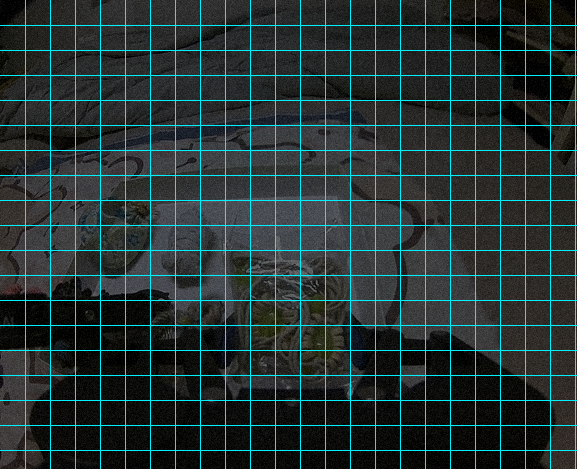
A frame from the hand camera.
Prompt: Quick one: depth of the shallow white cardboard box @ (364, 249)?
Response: approx. 23.9 cm

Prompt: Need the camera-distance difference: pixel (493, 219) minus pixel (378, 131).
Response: approx. -15.0 cm

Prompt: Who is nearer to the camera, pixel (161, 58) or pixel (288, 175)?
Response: pixel (288, 175)

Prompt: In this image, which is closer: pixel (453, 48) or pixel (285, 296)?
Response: pixel (285, 296)

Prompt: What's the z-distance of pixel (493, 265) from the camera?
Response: approx. 29.5 cm

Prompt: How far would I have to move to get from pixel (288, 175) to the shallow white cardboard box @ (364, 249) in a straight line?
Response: approx. 14.9 cm

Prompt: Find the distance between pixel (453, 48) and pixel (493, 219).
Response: approx. 73.5 cm

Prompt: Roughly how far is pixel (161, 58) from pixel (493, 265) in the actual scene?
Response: approx. 101.0 cm

